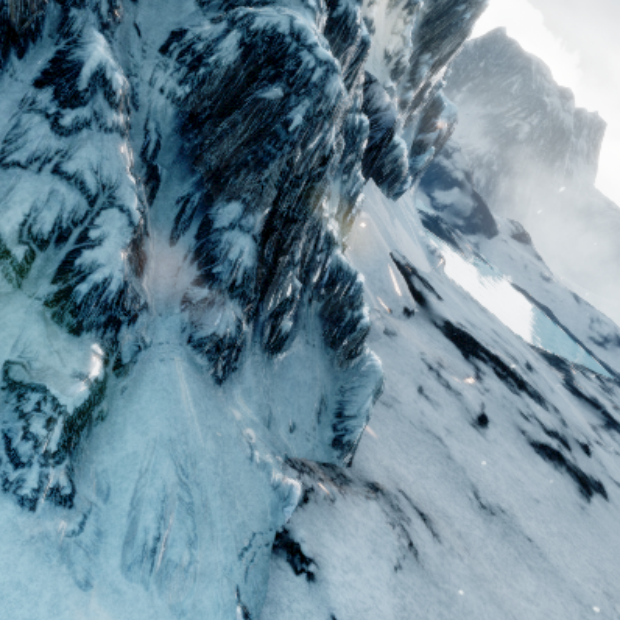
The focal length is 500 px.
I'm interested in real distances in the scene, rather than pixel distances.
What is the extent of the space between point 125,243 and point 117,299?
0.37 metres

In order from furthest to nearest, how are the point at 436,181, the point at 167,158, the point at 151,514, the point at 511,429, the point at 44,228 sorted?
the point at 436,181 > the point at 511,429 > the point at 167,158 > the point at 151,514 > the point at 44,228

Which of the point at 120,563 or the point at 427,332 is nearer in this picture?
the point at 120,563

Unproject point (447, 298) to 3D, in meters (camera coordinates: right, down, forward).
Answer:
(4.22, -0.46, 15.88)

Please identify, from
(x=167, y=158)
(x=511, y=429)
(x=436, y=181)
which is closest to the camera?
(x=167, y=158)

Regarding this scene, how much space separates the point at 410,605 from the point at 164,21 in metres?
5.35

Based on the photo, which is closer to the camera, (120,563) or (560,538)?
(120,563)

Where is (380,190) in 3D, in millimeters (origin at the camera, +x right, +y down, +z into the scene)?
(2276, -3960, 16114)

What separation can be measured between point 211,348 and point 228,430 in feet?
2.18

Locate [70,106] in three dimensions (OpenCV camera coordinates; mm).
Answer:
(-1501, -1276, 2892)

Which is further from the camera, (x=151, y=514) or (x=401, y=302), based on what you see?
(x=401, y=302)

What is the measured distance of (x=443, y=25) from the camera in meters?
18.7

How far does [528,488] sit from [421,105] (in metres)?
16.9

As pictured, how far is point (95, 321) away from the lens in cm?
283

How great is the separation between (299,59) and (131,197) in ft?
6.25

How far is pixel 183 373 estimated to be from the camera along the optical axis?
142 inches

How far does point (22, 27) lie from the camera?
2.77m

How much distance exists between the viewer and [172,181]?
12.4 feet

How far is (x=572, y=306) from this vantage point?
47.3 m

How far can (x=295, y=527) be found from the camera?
4283 millimetres

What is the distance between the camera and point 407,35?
17651mm

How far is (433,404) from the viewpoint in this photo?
8746 millimetres

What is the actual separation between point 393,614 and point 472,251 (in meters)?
38.9
